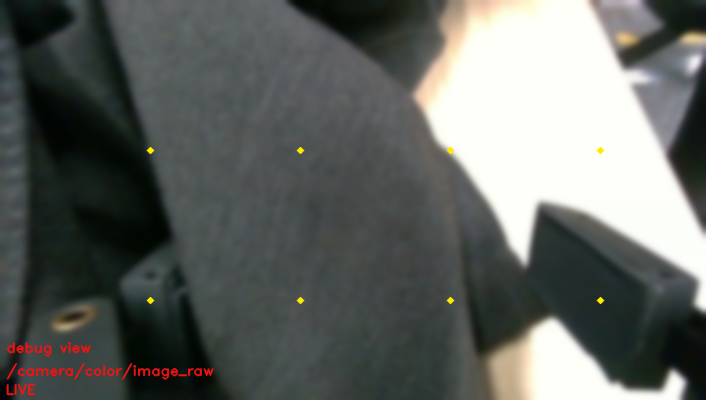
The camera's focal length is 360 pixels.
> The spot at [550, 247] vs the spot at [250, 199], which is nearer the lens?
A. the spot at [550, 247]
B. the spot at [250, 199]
B.
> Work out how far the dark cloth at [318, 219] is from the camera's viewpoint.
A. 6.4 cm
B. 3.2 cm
A.
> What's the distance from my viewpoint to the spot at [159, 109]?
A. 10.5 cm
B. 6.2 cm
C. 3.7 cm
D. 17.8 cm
B.
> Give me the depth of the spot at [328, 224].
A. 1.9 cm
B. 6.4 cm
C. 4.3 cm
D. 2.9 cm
B.
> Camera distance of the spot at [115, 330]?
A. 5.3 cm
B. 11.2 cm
A.
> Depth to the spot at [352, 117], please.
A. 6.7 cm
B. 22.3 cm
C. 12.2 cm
A.
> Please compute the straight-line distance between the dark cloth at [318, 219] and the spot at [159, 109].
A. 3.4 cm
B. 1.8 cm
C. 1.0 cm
A.
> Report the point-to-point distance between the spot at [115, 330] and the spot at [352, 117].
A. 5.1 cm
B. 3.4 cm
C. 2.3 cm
A.
